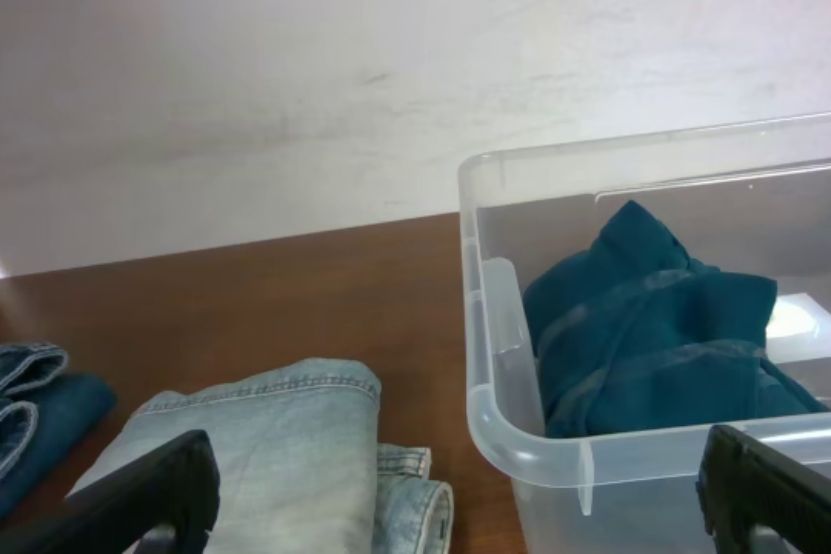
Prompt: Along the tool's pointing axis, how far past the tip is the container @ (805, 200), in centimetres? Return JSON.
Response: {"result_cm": 29.3}

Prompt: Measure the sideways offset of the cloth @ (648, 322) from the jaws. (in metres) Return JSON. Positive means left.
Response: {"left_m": -0.103}

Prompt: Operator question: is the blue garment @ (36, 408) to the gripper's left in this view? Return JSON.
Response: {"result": true}

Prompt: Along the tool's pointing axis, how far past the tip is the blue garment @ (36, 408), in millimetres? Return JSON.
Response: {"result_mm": 163}

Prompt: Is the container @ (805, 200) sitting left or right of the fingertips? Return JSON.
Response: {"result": "right"}

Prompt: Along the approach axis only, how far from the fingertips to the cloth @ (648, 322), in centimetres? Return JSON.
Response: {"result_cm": 16.8}

